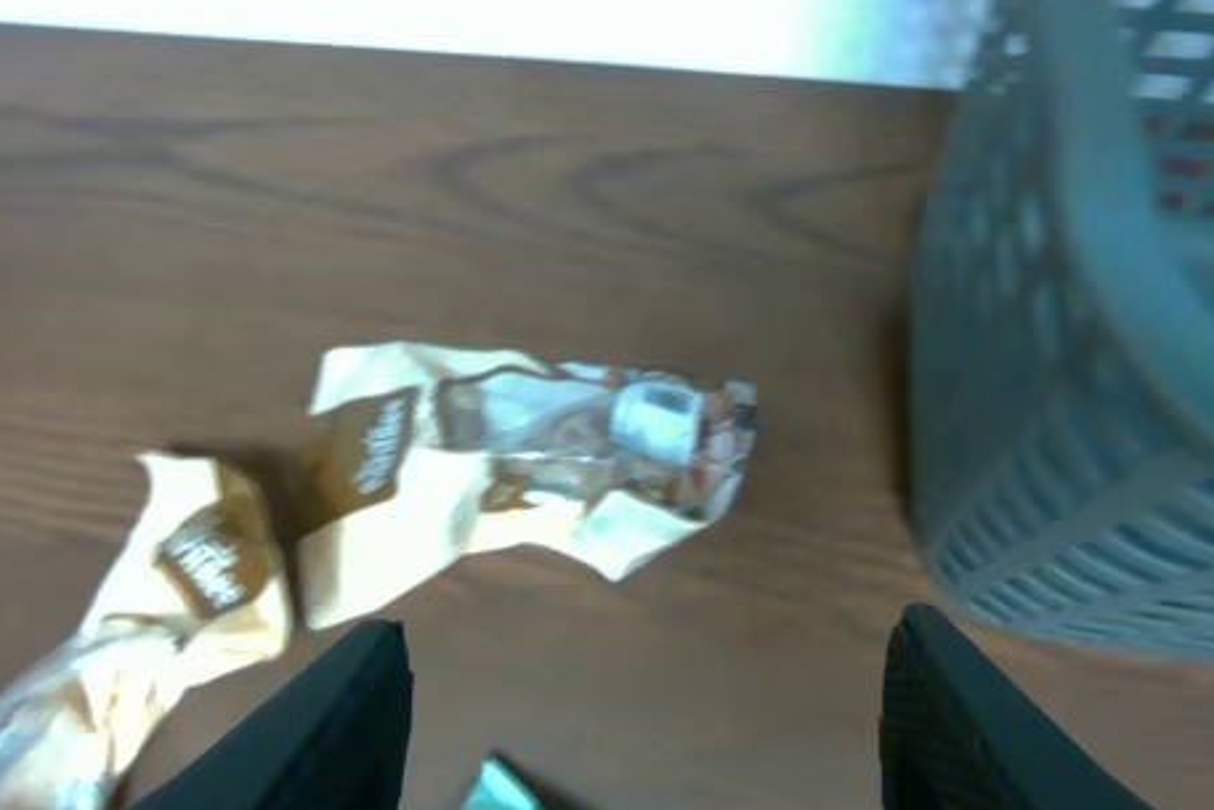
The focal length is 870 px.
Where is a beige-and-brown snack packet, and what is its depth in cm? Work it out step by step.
Location: (495, 450)
Edge pixels: (315, 481), (726, 507)
Size in pixels = √((726 - 315)² + (507 - 481)²) = 412 px
Physical size ≈ 19.2 cm
Depth = focal length × physical size / size in pixels = 870 × 19.2 / 412 = 40.5 cm
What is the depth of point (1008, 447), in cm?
26.1
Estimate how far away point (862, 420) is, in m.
0.45
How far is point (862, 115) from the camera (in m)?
0.55
